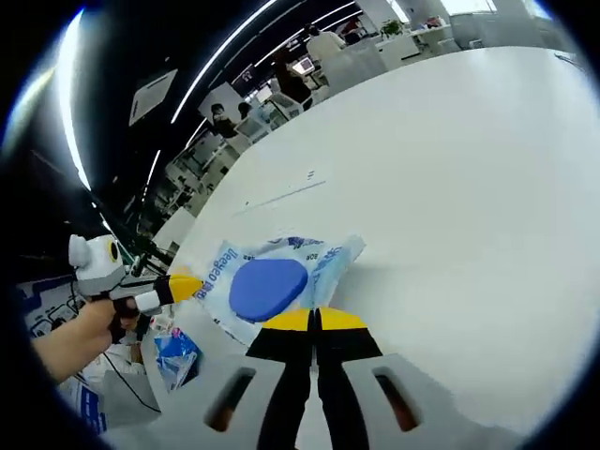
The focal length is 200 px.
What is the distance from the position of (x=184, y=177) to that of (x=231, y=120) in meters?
2.593

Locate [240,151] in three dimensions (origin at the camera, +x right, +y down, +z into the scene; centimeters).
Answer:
(-130.5, -128.3, 341.6)

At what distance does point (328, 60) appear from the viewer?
106.5 cm

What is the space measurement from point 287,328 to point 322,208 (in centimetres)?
20.3

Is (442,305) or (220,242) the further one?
(220,242)

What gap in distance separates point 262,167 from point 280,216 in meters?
0.330

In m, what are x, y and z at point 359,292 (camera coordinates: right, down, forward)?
(0.044, 0.064, 0.163)

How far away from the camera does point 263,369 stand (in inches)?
2.11

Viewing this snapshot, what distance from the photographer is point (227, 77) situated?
4.111 m

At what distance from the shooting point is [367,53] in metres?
0.901

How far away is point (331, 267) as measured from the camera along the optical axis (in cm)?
13.0

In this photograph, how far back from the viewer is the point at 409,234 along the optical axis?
0.549ft

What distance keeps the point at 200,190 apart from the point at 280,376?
5131 mm

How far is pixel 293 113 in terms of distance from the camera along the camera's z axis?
2.462 m

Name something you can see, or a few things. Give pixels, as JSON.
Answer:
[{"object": "small blue packet", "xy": [177, 354]}]

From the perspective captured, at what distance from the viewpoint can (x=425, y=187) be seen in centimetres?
18.6

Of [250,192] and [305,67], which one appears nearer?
[250,192]

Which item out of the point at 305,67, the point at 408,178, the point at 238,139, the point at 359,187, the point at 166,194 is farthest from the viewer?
the point at 166,194
